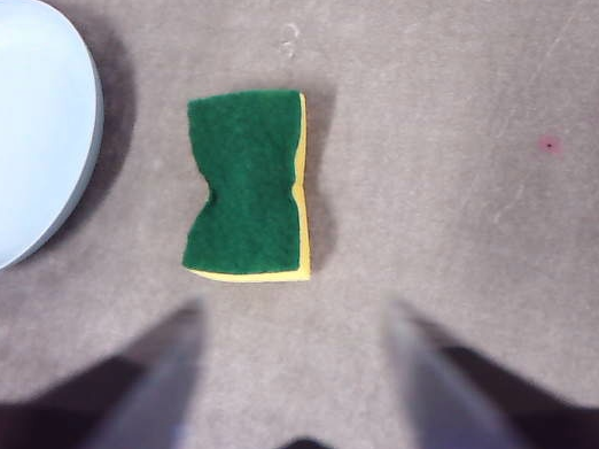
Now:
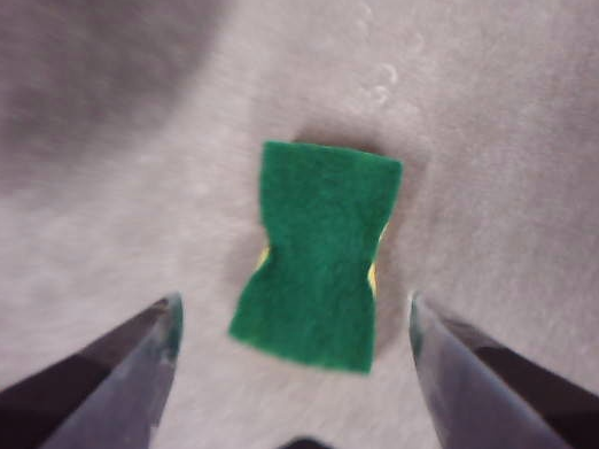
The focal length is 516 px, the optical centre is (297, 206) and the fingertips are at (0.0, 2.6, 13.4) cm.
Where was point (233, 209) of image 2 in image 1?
[185, 173]
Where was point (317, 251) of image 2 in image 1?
[240, 177]
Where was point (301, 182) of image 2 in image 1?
[218, 126]
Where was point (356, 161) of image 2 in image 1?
[260, 98]
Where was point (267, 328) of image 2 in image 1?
[212, 251]
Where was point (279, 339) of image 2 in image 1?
[221, 257]
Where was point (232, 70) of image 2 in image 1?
[165, 62]
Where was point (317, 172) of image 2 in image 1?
[229, 115]
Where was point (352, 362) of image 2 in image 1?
[283, 261]
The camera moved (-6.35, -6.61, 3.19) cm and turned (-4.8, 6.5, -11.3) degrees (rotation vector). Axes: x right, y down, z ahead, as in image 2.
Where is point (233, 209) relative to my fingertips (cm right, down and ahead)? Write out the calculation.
Match in image 1: (185, 173)
Lens distortion: small
With the camera's turn undone = (185, 173) rotated by (4.8, -6.5, 11.3) degrees = (134, 100)
Parallax in y = 100 - 209 = -109 px
Pixels from centre = 100 - 206 = -106 px
Depth = (focal length × move down - pixels from centre × move ahead) / parallax = (516 × (-6.61) - (-106) × 3.19) / (-109) = (-3410.76 - (-338.14)) / (-109) = -3072.62 / (-109) = 28.2 cm
Right of the camera = (x - centre x) × depth / focal length = (233 - 297) × 28.2 / 516 = -3.5 cm
Down from the camera = (y - centre y) × depth / focal length = (209 - 206) × 28.2 / 516 = 0.2 cm
Offset = (right, down, depth) - fingertips = (-3.5, 0.2, 28.2) - (0.0, 2.6, 13.4) = (-3.5, -2.4, 14.8) cm
Would closing now pinch that exact spot? no
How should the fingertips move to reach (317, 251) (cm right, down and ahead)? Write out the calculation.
Match in image 1: (240, 177)
Lens distortion: small
With the camera's turn undone = (240, 177) rotated by (4.8, -6.5, 11.3) degrees = (191, 116)
Parallax in y = 116 - 251 = -135 px
Pixels from centre = 116 - 206 = -90 px
Depth = (focal length × move down - pixels from centre × move ahead) / parallax = (516 × (-6.61) - (-90) × 3.19) / (-135) = (-3410.76 - (-287.1)) / (-135) = -3123.66 / (-135) = 23.1 cm
Right of the camera = (x - centre x) × depth / focal length = (317 - 297) × 23.1 / 516 = 0.9 cm
Down from the camera = (y - centre y) × depth / focal length = (251 - 206) × 23.1 / 516 = 2.0 cm
Offset = (right, down, depth) - fingertips = (0.9, 2.0, 23.1) - (0.0, 2.6, 13.4) = (0.9, -0.6, 9.7) cm
Would closing now pinch that exact spot? no
